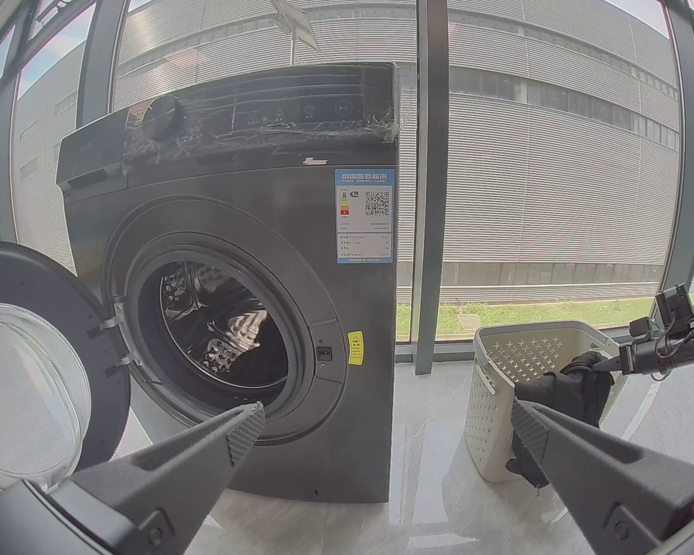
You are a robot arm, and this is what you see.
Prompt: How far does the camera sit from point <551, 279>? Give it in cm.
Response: roughly 94.6 cm

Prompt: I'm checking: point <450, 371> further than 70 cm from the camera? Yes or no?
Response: yes

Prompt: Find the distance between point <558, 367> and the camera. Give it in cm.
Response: roughly 61.1 cm

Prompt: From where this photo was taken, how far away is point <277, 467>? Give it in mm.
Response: roughly 481 mm

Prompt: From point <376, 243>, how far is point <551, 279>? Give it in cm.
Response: roughly 106.1 cm

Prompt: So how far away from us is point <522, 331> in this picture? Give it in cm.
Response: roughly 61.1 cm

